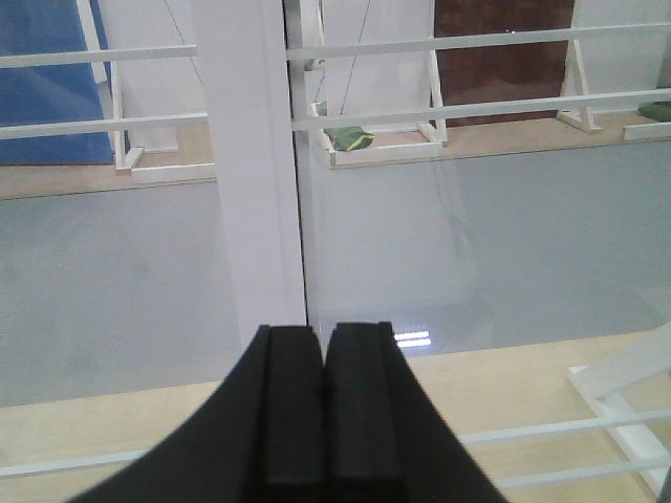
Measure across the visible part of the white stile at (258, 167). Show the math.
Physical size ≈ 7.5 cm
Edge pixels: (216, 173), (294, 163)
Apparent size = √((294 - 216)² + (173 - 163)²) = 79 px
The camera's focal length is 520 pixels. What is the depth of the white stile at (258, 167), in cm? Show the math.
Distance = focal length · physical size / apparent size = 520 · 7.5 / 79 = 49.4 cm
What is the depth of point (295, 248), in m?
0.542
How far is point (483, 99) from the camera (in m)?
0.506
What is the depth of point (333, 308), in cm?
59.0
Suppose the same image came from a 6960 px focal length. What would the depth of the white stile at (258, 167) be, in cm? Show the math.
Distance = focal length · physical size / apparent size = 6960 · 7.5 / 79 = 660.8 cm
